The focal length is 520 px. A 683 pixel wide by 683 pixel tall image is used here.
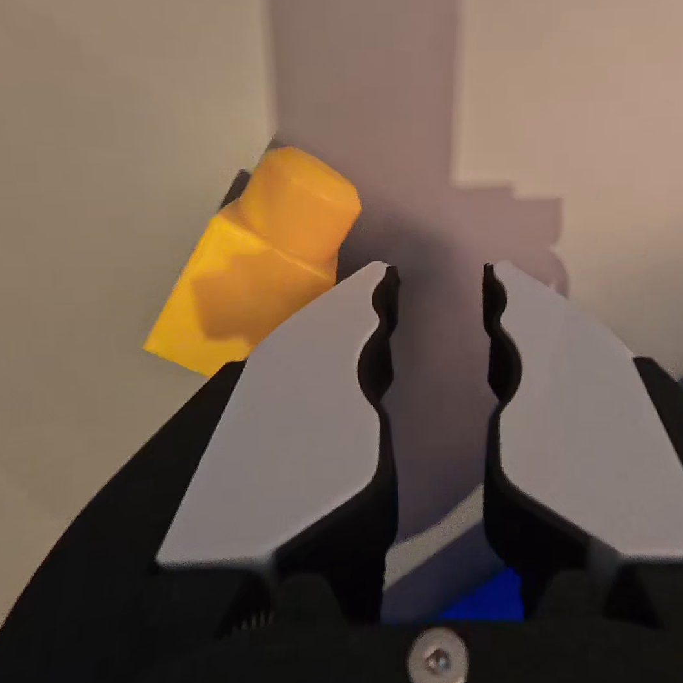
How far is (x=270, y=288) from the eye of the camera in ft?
0.43

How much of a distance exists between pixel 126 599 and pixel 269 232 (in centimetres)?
8.1

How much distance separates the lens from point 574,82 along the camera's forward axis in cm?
13.4

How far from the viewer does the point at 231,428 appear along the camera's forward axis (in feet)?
0.29

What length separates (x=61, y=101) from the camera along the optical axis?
5.65 inches

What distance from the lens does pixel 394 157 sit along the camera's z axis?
0.476 ft

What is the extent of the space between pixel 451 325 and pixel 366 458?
0.317ft

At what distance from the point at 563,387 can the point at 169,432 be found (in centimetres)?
6.4

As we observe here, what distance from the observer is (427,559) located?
0.680ft

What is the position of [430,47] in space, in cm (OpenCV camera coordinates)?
(2.5, -8.0, 13.2)

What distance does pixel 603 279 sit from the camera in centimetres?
15.8

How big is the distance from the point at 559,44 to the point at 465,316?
0.09 meters

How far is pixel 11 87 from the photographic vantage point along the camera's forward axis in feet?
0.47

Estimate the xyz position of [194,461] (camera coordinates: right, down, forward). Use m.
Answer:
(-0.020, 0.017, 0.083)

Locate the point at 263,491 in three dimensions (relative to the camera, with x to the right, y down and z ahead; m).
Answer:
(-0.009, 0.020, 0.077)

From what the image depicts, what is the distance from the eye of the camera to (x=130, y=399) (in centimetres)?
17.9
